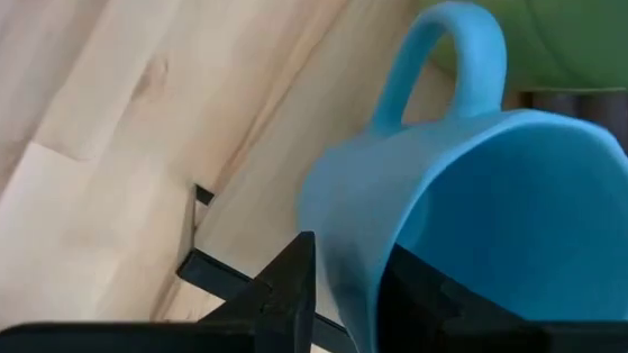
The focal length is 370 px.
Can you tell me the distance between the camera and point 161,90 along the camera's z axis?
0.913 feet

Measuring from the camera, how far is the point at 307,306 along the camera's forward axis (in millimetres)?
82

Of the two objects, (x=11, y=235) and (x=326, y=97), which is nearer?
(x=326, y=97)

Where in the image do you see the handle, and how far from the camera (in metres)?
(446, 56), 0.174 metres

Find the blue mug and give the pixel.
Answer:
(491, 191)

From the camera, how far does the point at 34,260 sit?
0.877 ft

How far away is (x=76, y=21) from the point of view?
256mm

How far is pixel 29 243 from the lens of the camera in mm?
265

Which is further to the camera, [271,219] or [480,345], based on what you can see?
[271,219]

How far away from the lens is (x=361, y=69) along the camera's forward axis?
0.566 ft

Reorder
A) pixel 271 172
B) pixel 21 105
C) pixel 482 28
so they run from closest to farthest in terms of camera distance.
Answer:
pixel 482 28, pixel 271 172, pixel 21 105

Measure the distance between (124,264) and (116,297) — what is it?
0.028 meters

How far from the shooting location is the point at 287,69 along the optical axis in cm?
30.5

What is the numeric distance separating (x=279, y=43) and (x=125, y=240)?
0.662ft

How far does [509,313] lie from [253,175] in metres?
0.123

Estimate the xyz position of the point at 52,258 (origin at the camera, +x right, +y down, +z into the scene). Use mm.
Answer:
(-200, 62, 271)

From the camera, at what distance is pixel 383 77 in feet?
0.577

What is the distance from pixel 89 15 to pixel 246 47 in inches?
4.46

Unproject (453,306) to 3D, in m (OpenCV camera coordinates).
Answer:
(0.024, 0.023, 0.063)
